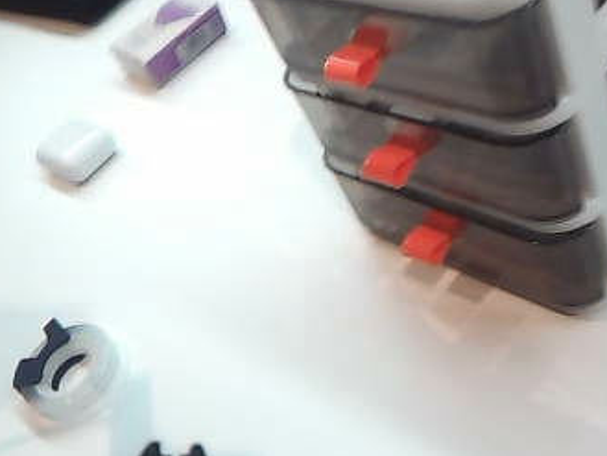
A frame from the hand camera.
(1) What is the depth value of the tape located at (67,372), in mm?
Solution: 428 mm
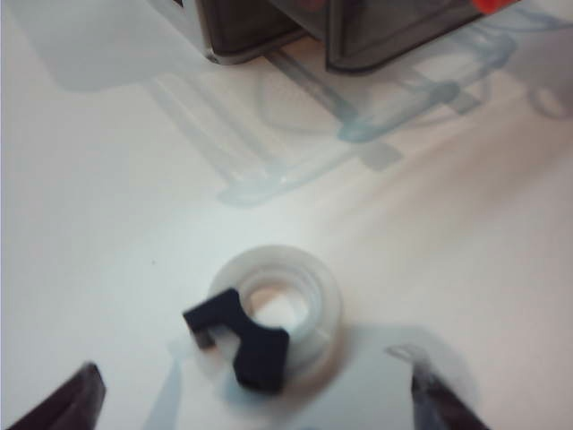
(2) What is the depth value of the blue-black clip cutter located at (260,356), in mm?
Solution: 132 mm
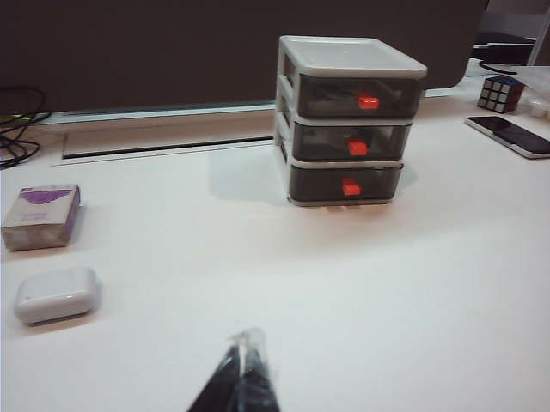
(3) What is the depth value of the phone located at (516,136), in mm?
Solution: 664 mm
